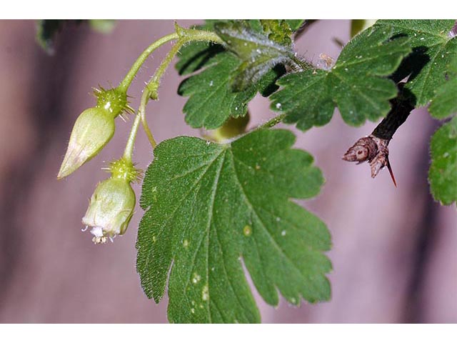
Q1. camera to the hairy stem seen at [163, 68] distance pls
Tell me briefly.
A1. Looks like 92 millimetres.

